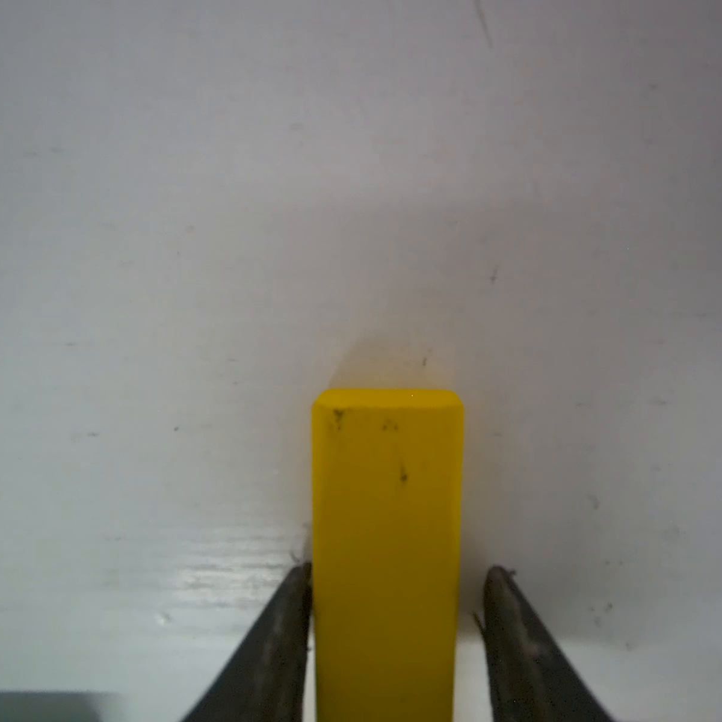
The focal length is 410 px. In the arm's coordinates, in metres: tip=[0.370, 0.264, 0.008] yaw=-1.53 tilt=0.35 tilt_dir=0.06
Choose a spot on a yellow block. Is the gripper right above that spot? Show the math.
Yellow block: at (387, 499)
Where the gripper would land: (409, 593)
Gap right in the picture ≈ -0.005 m
Gap up in the picture ≈ 0.027 m
Picture right, in the arm's axes = (cos(yaw), sin(yaw)) = (cos(-1.53), sin(-1.53)) = (0.041, -0.999)
Picture up, in the arm's axes = (-sin(yaw), cos(yaw)) = (0.999, 0.041)
Move = gap right * picture right + gap up * picture up = -0.005 * (0.041, -0.999) + 0.027 * (0.999, 0.041) = (0.027, 0.006) m
New position = tip + move = (0.370, 0.264) + (0.027, 0.006) = (0.397, 0.270) m
Length of the move = sqrt(0.027^2 + 0.006^2) = 0.028 m
Lined up (within 0.02 m)? 0.028 >= 0.02, so no
